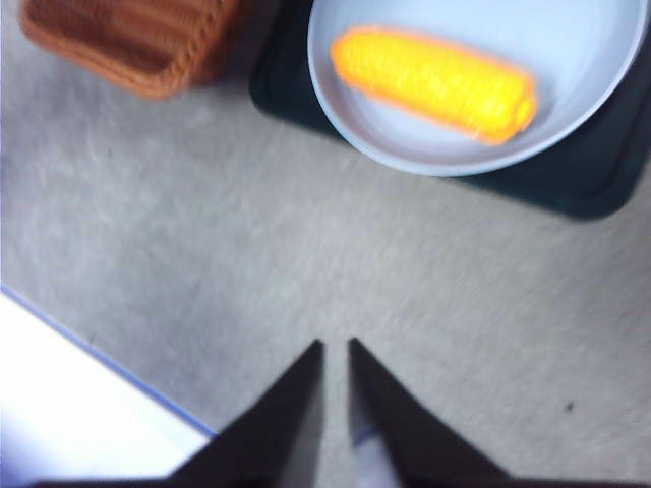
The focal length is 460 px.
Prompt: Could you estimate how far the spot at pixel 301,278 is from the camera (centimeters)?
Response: 32.2 centimeters.

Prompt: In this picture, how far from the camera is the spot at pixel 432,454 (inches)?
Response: 2.7 inches.

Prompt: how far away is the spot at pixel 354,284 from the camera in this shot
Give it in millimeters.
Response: 308 millimeters.

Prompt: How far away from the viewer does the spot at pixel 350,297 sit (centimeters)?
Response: 30.8 centimeters.

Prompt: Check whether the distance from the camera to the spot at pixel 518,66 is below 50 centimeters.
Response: Yes.

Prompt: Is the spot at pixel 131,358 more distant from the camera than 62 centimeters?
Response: No.

